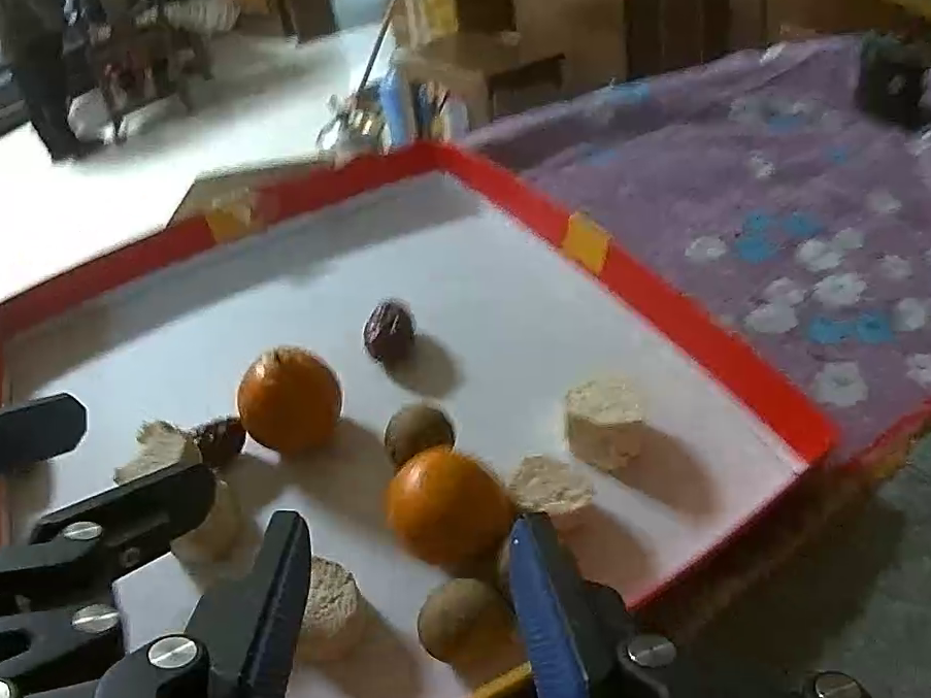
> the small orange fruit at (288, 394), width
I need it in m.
About 0.033m.
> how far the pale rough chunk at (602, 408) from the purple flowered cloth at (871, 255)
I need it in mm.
Approximately 198mm.
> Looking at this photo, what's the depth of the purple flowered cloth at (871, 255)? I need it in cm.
The depth is 25.2cm.
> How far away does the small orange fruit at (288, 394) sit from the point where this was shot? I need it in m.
The small orange fruit at (288, 394) sits about 0.194m away.
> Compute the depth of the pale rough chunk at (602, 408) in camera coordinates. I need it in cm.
It's 19.1cm away.
